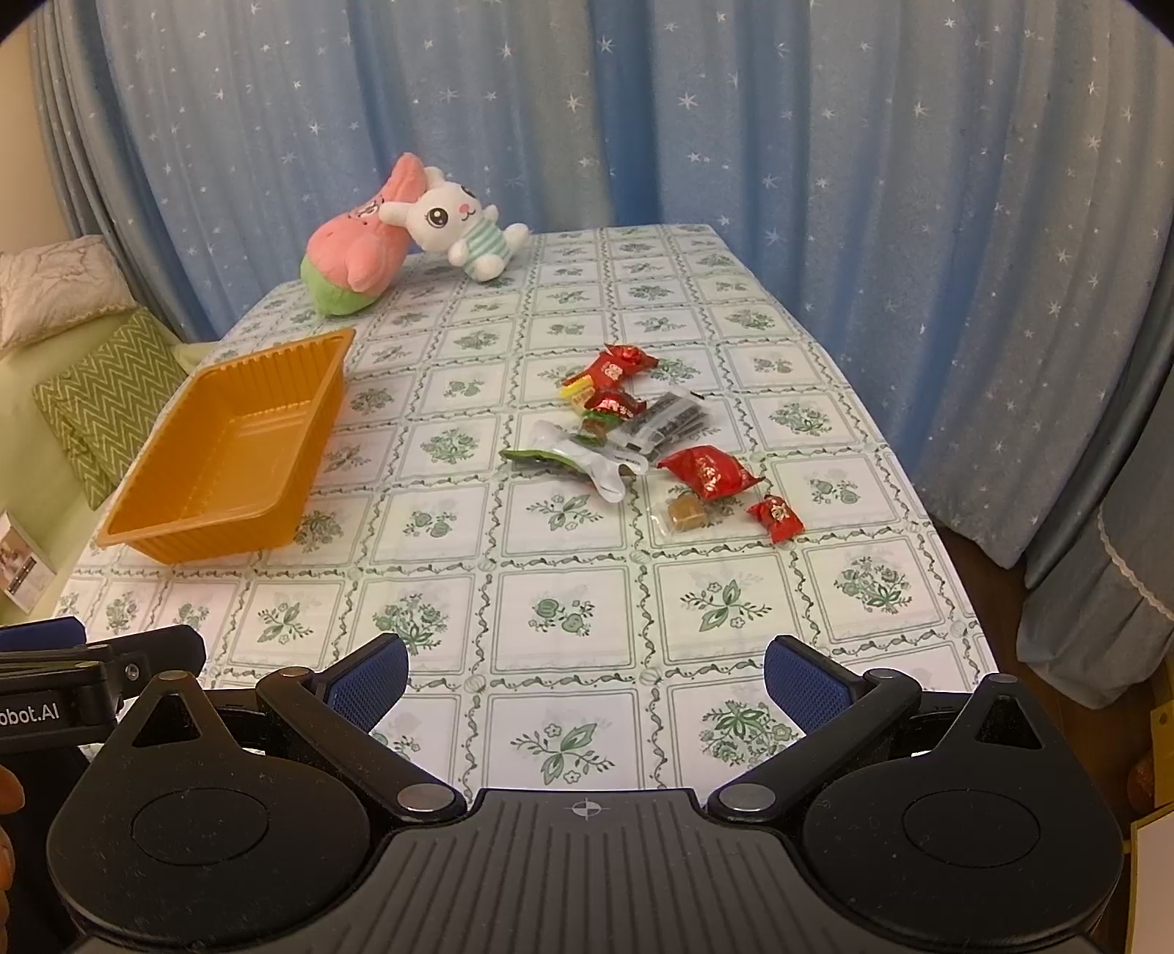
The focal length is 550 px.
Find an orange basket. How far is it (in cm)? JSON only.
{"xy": [221, 478], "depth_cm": 46.5}
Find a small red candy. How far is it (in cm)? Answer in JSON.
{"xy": [772, 511], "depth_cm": 35.4}
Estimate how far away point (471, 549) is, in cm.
37.9
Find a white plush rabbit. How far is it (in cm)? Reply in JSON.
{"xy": [446, 220], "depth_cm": 63.0}
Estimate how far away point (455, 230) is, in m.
0.64
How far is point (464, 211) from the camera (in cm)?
64.0
